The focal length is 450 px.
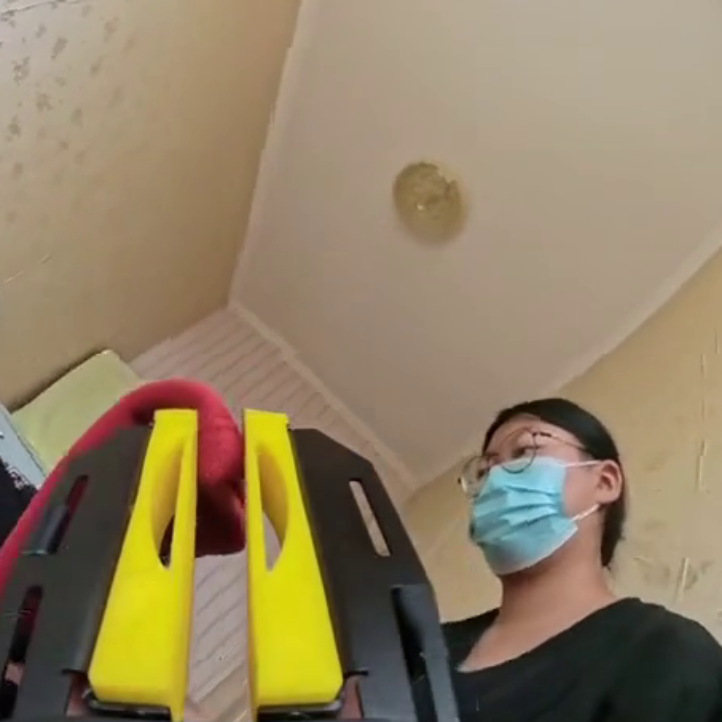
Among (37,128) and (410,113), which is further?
(410,113)

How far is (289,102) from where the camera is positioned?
2.94 m

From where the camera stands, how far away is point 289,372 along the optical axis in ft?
13.33

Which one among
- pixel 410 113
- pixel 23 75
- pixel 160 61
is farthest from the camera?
pixel 410 113

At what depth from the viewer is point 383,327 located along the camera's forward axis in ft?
11.37

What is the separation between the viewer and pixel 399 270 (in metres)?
3.16

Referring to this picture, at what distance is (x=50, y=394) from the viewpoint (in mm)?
2598

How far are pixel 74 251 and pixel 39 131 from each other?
0.83 meters

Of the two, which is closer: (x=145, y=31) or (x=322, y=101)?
(x=145, y=31)

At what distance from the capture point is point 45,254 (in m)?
2.04

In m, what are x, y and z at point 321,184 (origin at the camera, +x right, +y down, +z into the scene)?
(-0.235, -1.270, 3.153)

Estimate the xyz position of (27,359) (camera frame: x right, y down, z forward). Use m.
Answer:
(-2.125, -0.068, 2.376)

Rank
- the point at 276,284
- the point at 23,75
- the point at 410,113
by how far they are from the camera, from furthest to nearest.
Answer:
the point at 276,284 > the point at 410,113 > the point at 23,75

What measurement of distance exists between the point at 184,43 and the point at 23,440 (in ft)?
8.32

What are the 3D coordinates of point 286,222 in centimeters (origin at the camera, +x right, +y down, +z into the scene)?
(-55.1, -110.4, 348.8)

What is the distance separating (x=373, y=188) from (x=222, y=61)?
4.082 feet

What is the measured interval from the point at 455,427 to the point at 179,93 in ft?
9.59

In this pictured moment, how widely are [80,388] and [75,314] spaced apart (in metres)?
0.55

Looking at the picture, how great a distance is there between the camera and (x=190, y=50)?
199.7 centimetres

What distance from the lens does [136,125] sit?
204.4 cm

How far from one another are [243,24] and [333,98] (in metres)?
0.77

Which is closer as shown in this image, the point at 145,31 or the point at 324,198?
the point at 145,31

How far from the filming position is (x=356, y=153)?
2898 millimetres
